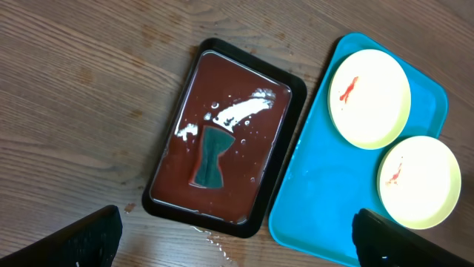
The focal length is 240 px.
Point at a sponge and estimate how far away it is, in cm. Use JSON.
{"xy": [218, 140], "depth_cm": 39.1}
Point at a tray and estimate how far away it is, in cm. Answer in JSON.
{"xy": [328, 189], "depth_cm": 45.4}
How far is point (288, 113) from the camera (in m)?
0.420
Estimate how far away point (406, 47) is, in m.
0.494
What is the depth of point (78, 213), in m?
0.343
